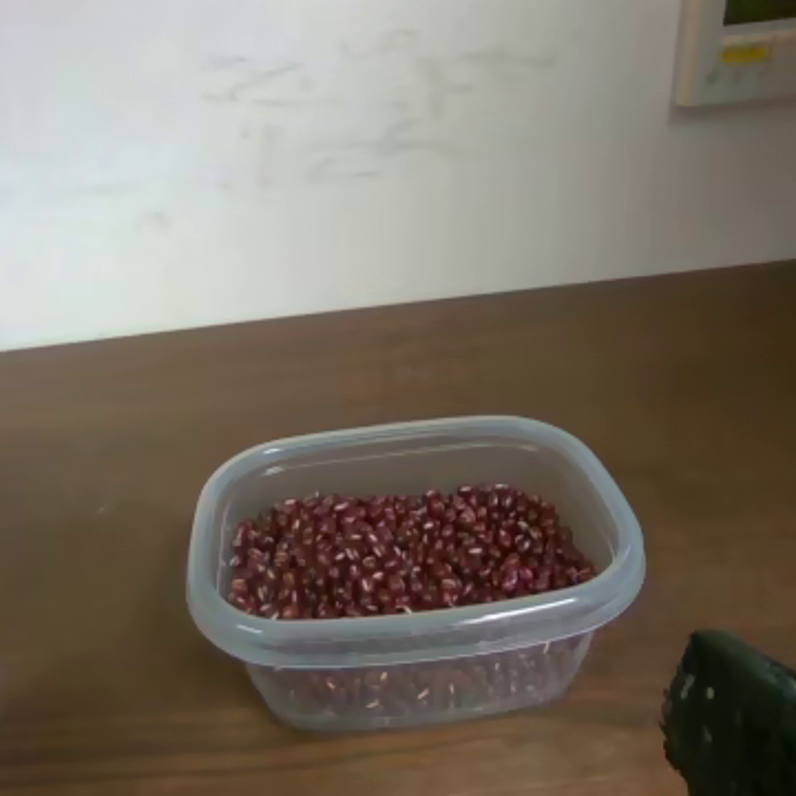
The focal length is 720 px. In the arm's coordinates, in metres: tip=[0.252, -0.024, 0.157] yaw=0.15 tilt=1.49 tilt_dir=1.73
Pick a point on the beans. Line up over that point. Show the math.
Beans: pixel (405, 549)
Spot straight below the gripper: below the image
Error right in the image ≈ 0.015 m
Error up in the image ≈ 0.159 m
Image right, in the arm's axes = (cos(yaw), sin(yaw)) = (cos(0.15), sin(0.15)) = (0.989, 0.149)
Image up, in the arm's axes = (-sin(yaw), cos(yaw)) = (-0.149, 0.989)
Move = error right × image right + error up × image up = 0.015 × (0.989, 0.149) + 0.159 × (-0.149, 0.989) = (-0.009, 0.159) m
Target = tip + move = (0.252, -0.024) + (-0.009, 0.159) = (0.243, 0.135) m
Distance to move = √((-0.009)² + 0.159²) = 0.159 m
Lined up already (within 0.02 m)? 0.159 ≥ 0.02, so no
